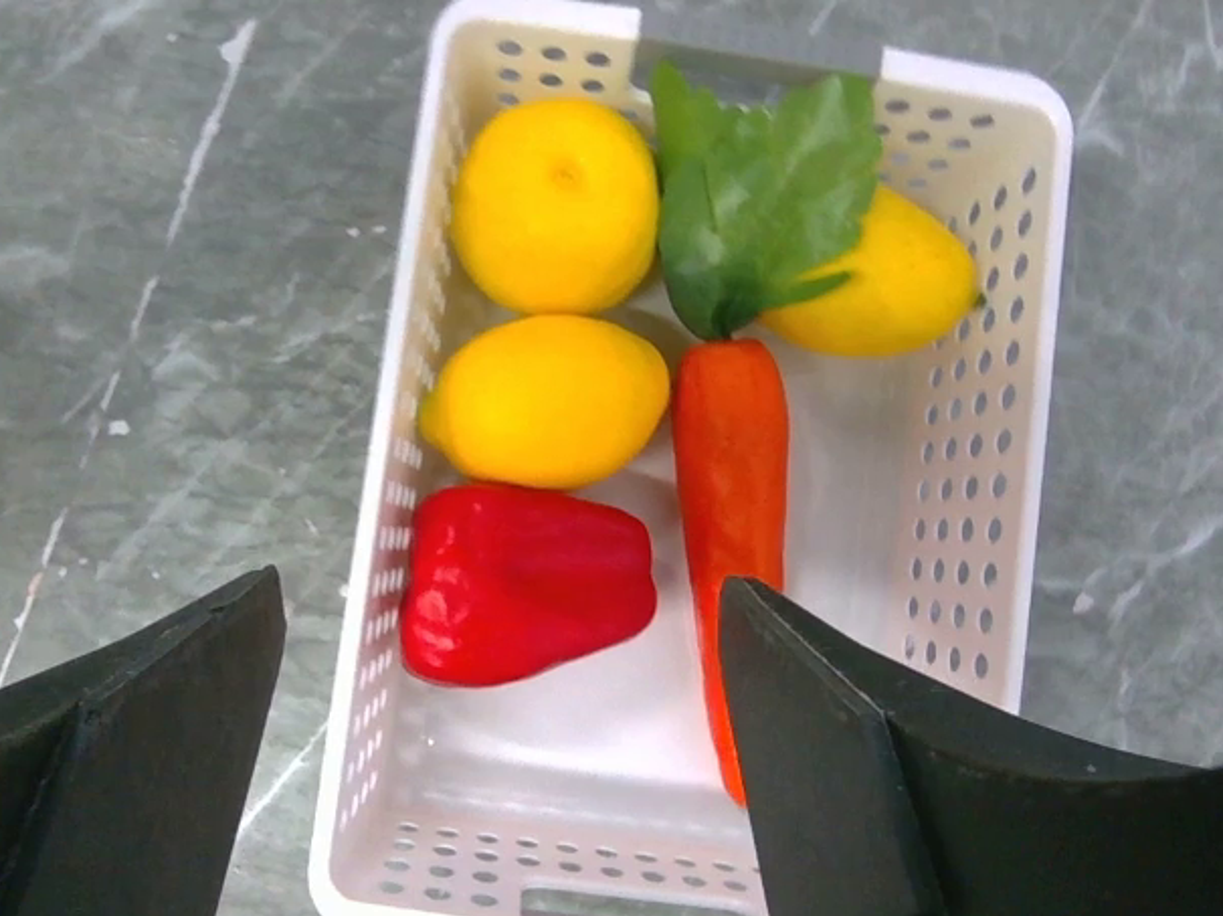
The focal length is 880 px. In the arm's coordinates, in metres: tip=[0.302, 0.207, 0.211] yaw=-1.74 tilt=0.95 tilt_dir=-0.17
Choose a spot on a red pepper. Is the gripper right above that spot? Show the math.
Red pepper: pixel (534, 587)
Going straight down, the gripper lands at: (516, 574)
Gap right in the image ≈ 0.007 m
Gap up in the image ≈ -0.004 m
Image right, in the arm's axes = (cos(yaw), sin(yaw)) = (cos(-1.74), sin(-1.74)) = (-0.168, -0.986)
Image up, in the arm's axes = (-sin(yaw), cos(yaw)) = (0.986, -0.168)
Move = gap right * image right + gap up * image up = 0.007 * (-0.168, -0.986) + (-0.004) * (0.986, -0.168) = (-0.005, -0.006) m
Target = tip + move = (0.302, 0.207) + (-0.005, -0.006) = (0.297, 0.201) m
Length of the move = sqrt((-0.005)^2 + (-0.006)^2) = 0.008 m
Lined up (within 0.02 m)? 0.008 < 0.02, so yes
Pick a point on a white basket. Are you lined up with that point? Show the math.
White basket: pixel (510, 789)
Going straight down, the gripper lands at: (516, 574)
Gap right in the image ≈ -0.003 m
Gap up in the image ≈ -0.086 m
Image right, in the arm's axes = (cos(yaw), sin(yaw)) = (cos(-1.74), sin(-1.74)) = (-0.168, -0.986)
Image up, in the arm's axes = (-sin(yaw), cos(yaw)) = (0.986, -0.168)
Move = gap right * image right + gap up * image up = -0.003 * (-0.168, -0.986) + (-0.086) * (0.986, -0.168) = (-0.084, 0.017) m
Target = tip + move = (0.302, 0.207) + (-0.084, 0.017) = (0.218, 0.224) m
Length of the move = sqrt((-0.084)^2 + 0.017^2) = 0.086 m
Lined up (within 0.02 m)? 0.086 >= 0.02, so no
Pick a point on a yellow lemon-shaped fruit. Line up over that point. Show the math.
Yellow lemon-shaped fruit: pixel (552, 221)
Going straight down, the gripper lands at: (516, 574)
Gap right in the image ≈ 0.012 m
Gap up in the image ≈ 0.115 m
Image right, in the arm's axes = (cos(yaw), sin(yaw)) = (cos(-1.74), sin(-1.74)) = (-0.168, -0.986)
Image up, in the arm's axes = (-sin(yaw), cos(yaw)) = (0.986, -0.168)
Move = gap right * image right + gap up * image up = 0.012 * (-0.168, -0.986) + 0.115 * (0.986, -0.168) = (0.111, -0.031) m
Target = tip + move = (0.302, 0.207) + (0.111, -0.031) = (0.413, 0.176) m
Length of the move = sqrt(0.111^2 + (-0.031)^2) = 0.115 m
Lined up already (within 0.02 m)? 0.115 >= 0.02, so no
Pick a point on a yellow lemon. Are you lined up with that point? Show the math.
Yellow lemon: pixel (902, 302)
Going straight down, the gripper lands at: (516, 574)
Gap right in the image ≈ 0.132 m
Gap up in the image ≈ 0.093 m
Image right, in the arm's axes = (cos(yaw), sin(yaw)) = (cos(-1.74), sin(-1.74)) = (-0.168, -0.986)
Image up, in the arm's axes = (-sin(yaw), cos(yaw)) = (0.986, -0.168)
Move = gap right * image right + gap up * image up = 0.132 * (-0.168, -0.986) + 0.093 * (0.986, -0.168) = (0.070, -0.146) m
Target = tip + move = (0.302, 0.207) + (0.070, -0.146) = (0.372, 0.061) m
Length of the move = sqrt(0.070^2 + (-0.146)^2) = 0.162 m
Lined up (within 0.02 m)? 0.162 >= 0.02, so no
